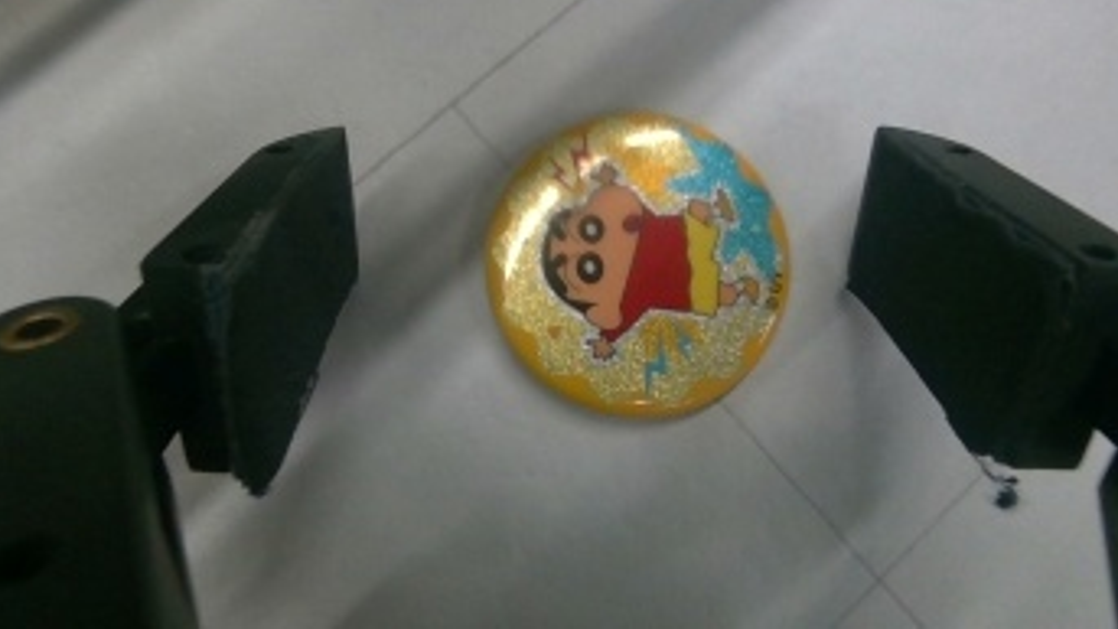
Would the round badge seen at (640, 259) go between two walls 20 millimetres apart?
no
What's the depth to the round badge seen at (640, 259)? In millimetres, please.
98 millimetres
